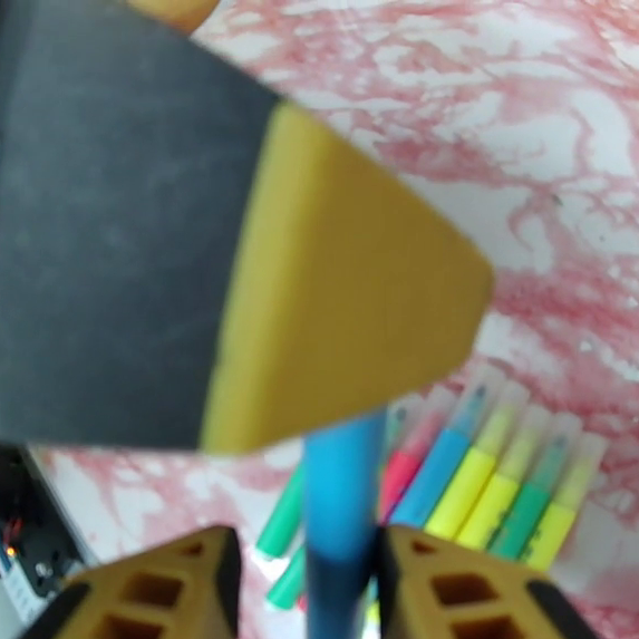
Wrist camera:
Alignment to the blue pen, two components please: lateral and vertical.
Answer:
0.3 cm to the right / 1.9 cm up
